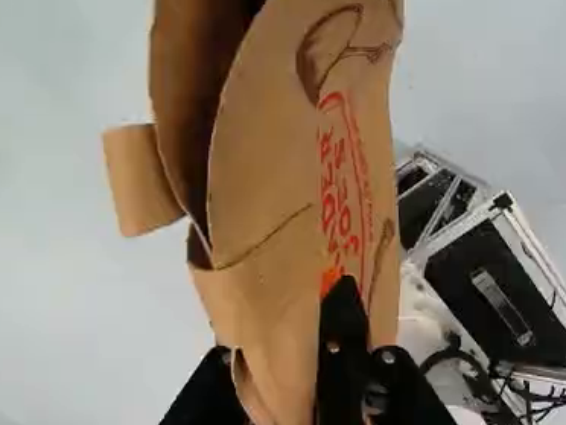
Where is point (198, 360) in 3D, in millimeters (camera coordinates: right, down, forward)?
(-310, 547, 1391)

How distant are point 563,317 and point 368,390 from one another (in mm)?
700

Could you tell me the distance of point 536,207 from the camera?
3.584 feet

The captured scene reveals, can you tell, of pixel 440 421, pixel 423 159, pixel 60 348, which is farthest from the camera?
pixel 60 348

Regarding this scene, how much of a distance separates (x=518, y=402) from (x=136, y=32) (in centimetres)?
126.9

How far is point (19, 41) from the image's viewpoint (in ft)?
3.509

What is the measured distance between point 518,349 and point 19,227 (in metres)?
1.465

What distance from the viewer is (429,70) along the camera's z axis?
0.995 metres

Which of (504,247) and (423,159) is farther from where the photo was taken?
(423,159)

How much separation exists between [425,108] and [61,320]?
1447 millimetres

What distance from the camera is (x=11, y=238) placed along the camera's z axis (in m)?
1.284

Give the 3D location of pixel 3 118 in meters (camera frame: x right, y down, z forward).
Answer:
(-0.849, -0.290, 1.148)

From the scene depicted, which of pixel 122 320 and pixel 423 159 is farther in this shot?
pixel 122 320

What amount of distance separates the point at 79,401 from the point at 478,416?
1.581 m

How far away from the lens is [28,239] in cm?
128.1

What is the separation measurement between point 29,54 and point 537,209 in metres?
1.604

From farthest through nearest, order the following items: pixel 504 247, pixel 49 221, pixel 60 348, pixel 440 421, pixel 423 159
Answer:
pixel 60 348, pixel 49 221, pixel 423 159, pixel 504 247, pixel 440 421

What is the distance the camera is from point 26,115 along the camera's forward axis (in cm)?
113.8

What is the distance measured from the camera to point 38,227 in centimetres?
126.2

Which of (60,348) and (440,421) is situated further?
(60,348)

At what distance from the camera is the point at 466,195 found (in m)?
0.637

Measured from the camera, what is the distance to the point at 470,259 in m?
0.603

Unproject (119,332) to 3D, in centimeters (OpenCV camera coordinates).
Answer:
(-59.2, 43.6, 137.8)
